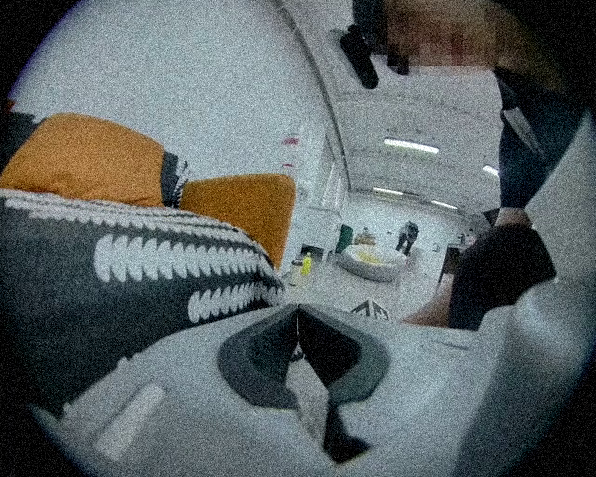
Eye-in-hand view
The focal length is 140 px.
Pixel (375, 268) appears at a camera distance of 133.8 cm.
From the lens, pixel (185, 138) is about 51.5 cm away.
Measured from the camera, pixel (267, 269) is 28.2 cm away.
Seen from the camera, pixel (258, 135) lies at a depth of 90.6 cm.
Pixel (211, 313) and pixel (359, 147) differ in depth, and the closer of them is pixel (211, 313).
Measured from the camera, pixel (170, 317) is 11.6 cm away.
